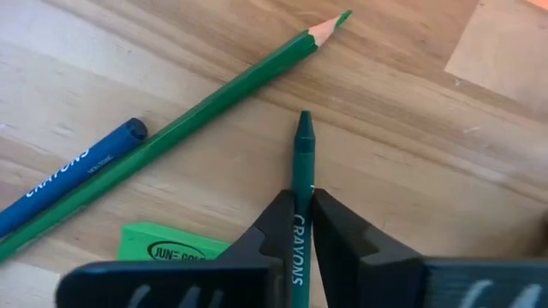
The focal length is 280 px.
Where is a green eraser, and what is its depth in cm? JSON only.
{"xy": [167, 248], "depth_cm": 10.4}
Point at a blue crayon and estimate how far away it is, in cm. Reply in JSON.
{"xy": [69, 174], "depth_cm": 9.6}
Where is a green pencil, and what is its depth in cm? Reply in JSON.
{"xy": [189, 124], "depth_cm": 9.3}
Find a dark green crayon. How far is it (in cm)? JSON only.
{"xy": [303, 162], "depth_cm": 9.7}
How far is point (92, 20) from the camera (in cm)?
8.4
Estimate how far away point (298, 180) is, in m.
0.10
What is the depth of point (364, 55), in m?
0.09
